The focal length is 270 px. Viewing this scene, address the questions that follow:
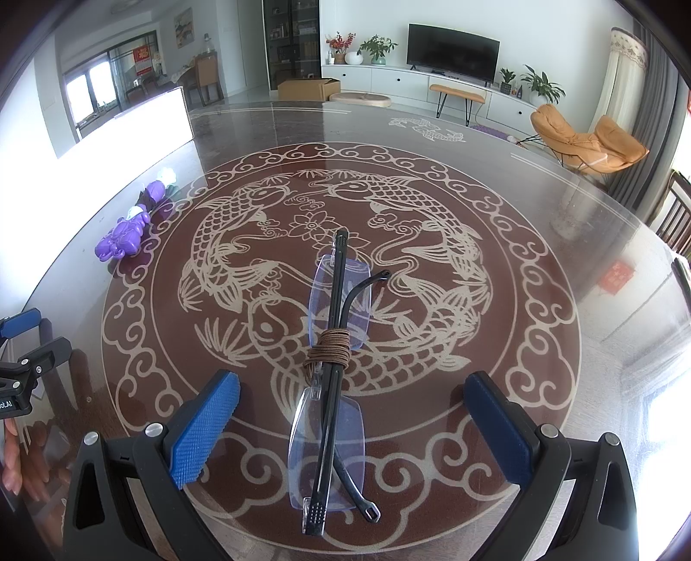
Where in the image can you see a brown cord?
[328, 350]

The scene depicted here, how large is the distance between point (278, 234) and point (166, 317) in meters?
0.115

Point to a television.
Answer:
[454, 52]

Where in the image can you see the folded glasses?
(330, 388)

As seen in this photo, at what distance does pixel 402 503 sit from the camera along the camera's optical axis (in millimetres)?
103

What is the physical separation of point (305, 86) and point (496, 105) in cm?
226.0

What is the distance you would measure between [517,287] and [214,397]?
0.714ft

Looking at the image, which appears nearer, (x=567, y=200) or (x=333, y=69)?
(x=567, y=200)

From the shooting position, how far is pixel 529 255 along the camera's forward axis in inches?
8.14

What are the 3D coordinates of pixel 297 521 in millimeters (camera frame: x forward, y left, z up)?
(97, 26, -114)

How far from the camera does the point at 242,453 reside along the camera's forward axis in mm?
118

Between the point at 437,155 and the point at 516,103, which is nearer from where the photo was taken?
the point at 437,155

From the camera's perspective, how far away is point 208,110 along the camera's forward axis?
578mm

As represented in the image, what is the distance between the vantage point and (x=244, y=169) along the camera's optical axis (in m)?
0.293

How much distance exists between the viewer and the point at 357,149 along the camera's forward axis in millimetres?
319

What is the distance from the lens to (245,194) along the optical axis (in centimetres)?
25.6

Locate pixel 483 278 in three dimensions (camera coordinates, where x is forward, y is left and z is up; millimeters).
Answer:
(189, -104, 14)

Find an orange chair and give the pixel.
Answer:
[582,138]

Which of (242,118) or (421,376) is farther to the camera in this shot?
(242,118)

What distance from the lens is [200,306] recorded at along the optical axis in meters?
0.173

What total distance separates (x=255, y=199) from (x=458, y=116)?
3.180 m
